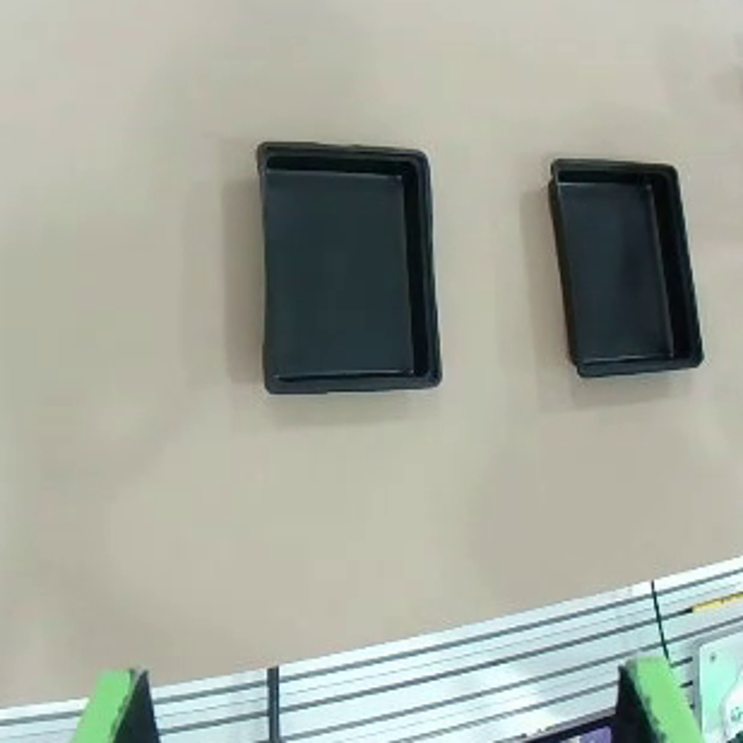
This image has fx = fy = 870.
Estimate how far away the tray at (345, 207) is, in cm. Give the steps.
Physical span ≈ 12.7 cm
Opposite edges: (268, 269), (431, 265)
Span in the image = sqrt((431 - 268)^2 + (269 - 265)^2) = 163 px
Distance from the camera = focal length * physical span / span in the image = 870 * 12.7 / 163 = 67.8 cm
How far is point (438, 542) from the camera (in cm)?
69.4
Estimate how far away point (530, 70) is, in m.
0.734
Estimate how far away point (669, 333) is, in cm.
77.5
